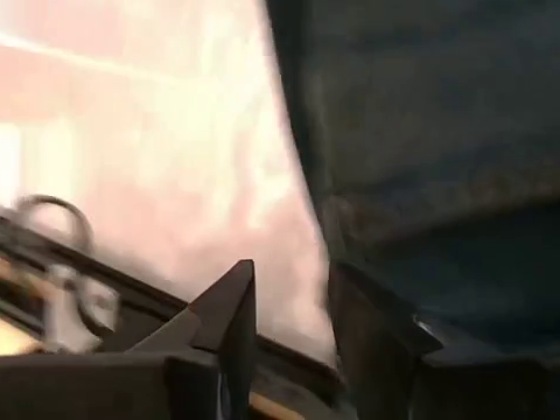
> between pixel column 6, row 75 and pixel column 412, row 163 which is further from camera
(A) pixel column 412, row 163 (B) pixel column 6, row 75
B
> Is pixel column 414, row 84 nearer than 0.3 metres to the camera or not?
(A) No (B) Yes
B
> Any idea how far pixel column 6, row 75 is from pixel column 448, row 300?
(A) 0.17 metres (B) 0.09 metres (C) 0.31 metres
C
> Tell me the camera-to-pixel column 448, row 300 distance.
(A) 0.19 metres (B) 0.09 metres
A
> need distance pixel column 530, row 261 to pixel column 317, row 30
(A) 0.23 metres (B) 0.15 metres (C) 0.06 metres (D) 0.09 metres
B
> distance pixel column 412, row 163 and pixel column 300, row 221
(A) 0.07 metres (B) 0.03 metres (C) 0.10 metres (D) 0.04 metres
A
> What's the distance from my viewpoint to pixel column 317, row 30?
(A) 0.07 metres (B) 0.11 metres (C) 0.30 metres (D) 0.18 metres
D
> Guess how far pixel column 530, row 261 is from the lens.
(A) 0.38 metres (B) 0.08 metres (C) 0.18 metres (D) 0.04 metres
C
